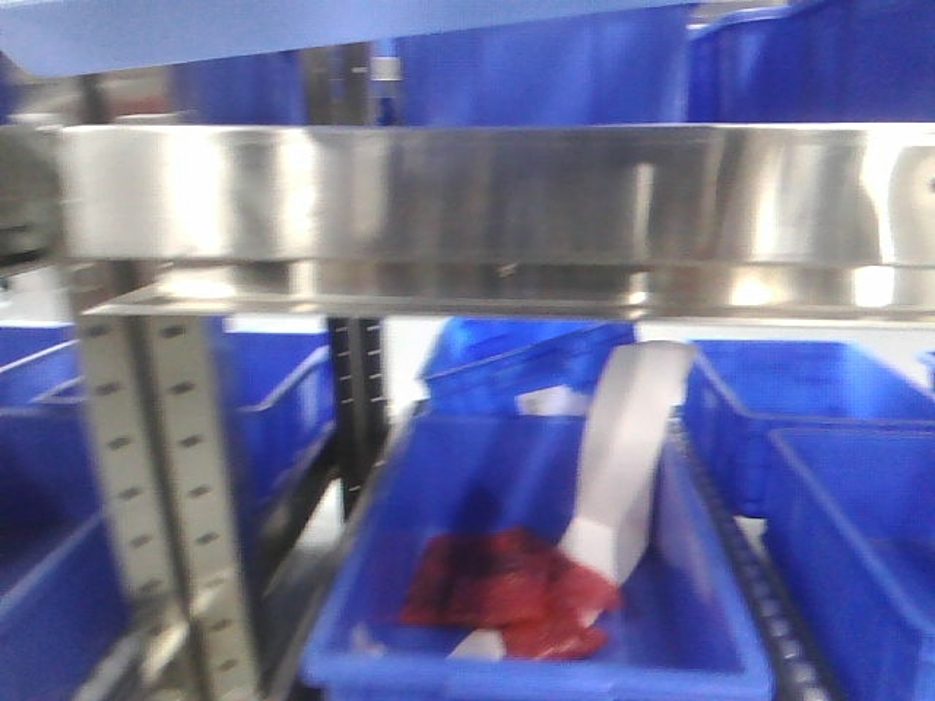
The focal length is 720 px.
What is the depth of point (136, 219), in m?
0.39
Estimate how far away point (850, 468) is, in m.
0.97
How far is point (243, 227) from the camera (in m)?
0.39
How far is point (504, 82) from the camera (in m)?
0.84
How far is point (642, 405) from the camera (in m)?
0.93
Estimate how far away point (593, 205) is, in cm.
36.9
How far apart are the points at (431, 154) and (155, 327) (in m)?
0.32
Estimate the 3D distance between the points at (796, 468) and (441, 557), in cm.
46.4
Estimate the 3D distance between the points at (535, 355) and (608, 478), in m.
0.19
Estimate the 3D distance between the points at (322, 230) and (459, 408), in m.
0.68
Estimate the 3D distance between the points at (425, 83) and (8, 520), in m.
0.87
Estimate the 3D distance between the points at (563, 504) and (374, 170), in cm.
73.1
